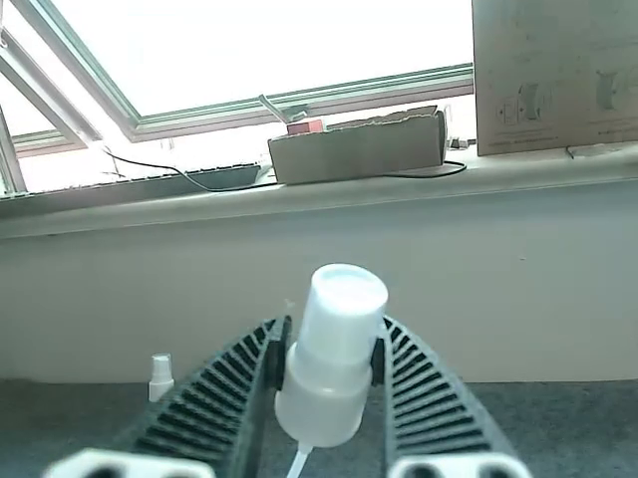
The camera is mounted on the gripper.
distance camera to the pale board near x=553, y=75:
17.8 in
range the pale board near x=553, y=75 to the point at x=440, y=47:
10.2 in
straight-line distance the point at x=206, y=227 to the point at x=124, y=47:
15.9 in
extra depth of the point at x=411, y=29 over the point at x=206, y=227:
4.7 in
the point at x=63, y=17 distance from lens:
27.7 in
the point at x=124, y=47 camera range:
29.3 in
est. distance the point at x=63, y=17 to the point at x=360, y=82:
18.8 in
